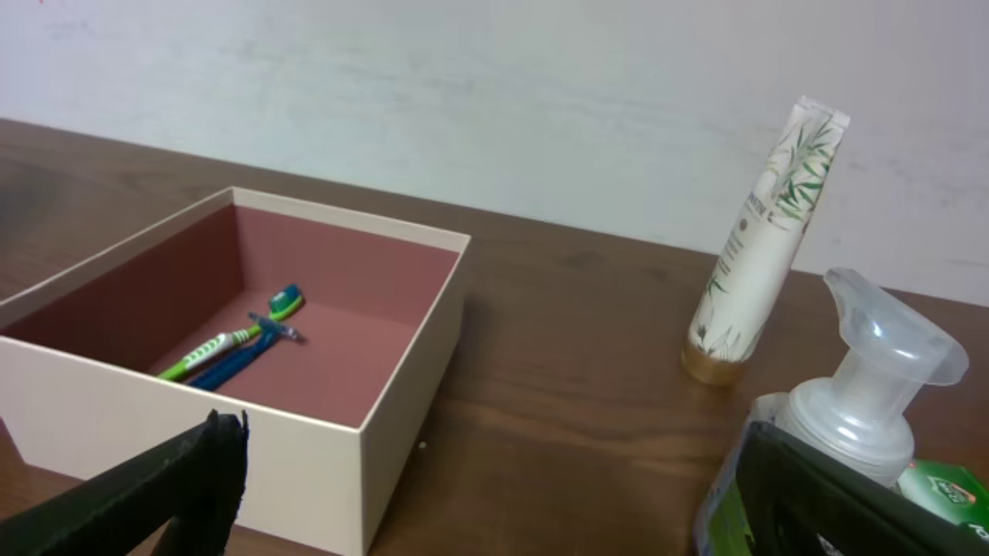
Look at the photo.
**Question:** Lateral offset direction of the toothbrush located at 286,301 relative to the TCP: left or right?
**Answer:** left

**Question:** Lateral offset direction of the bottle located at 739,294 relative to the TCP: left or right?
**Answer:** right

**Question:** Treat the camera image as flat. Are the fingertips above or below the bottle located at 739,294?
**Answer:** below

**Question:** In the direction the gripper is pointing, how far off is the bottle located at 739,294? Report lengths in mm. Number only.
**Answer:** 233

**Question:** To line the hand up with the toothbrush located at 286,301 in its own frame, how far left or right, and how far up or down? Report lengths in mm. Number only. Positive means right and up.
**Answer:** [-160, -108]

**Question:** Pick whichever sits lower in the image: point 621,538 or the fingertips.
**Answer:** point 621,538

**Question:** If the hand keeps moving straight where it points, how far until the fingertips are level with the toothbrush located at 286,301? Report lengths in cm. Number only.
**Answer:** 27.2

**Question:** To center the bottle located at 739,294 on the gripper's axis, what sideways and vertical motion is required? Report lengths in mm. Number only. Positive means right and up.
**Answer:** [168, -81]

